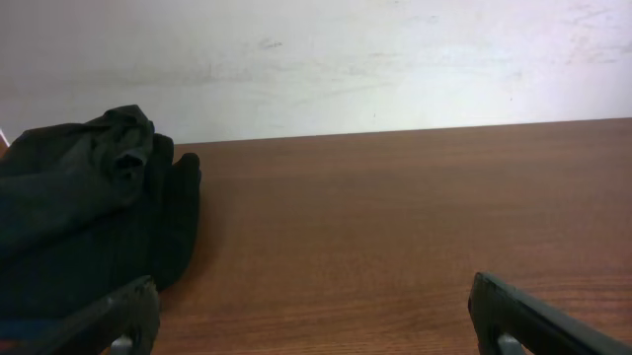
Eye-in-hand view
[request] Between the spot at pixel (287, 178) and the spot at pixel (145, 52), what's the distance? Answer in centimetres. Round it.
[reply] 33
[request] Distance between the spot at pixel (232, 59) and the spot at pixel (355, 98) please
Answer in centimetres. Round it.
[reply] 23
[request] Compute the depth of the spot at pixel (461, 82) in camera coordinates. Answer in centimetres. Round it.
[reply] 59
